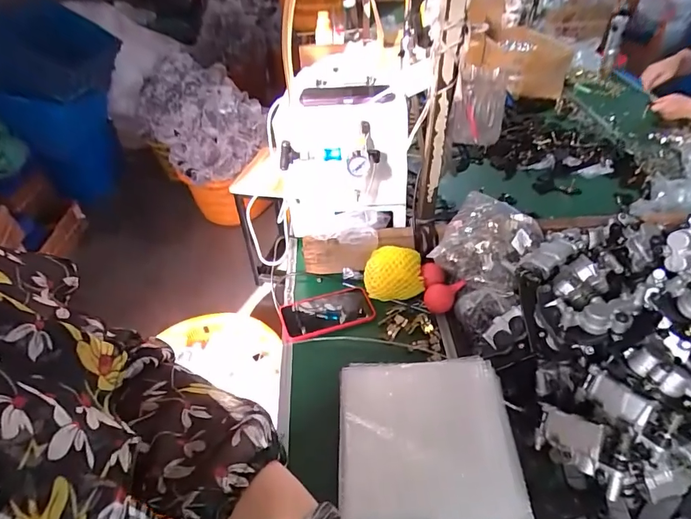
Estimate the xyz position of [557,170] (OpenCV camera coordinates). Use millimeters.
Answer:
(529, -222, 1072)

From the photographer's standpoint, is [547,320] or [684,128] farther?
[684,128]

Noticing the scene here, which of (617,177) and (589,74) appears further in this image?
(589,74)

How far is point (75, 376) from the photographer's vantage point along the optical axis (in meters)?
0.21

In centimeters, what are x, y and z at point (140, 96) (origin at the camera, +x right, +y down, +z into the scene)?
(-119.4, -94.9, 249.5)

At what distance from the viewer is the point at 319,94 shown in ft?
2.51

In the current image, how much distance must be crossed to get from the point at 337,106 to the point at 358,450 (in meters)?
0.57

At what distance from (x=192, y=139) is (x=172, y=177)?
0.58m

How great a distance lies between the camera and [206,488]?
0.23 meters

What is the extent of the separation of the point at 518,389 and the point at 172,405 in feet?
1.65

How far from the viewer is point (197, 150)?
2.02 meters

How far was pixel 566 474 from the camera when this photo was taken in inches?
21.50

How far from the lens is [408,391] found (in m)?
0.59

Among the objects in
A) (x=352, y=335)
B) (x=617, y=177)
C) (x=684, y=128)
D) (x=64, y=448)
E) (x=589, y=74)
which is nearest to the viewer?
(x=64, y=448)

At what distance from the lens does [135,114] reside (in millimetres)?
2529

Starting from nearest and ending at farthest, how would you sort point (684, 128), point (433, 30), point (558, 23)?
1. point (433, 30)
2. point (684, 128)
3. point (558, 23)

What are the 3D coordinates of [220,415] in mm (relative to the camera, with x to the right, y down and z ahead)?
(-83, 103, 283)

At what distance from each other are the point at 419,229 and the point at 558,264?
9.52 inches

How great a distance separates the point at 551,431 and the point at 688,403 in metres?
0.16

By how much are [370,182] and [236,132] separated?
140.8cm

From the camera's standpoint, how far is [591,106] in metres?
1.38

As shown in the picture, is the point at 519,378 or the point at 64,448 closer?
the point at 64,448

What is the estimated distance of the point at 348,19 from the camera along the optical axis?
1954 mm
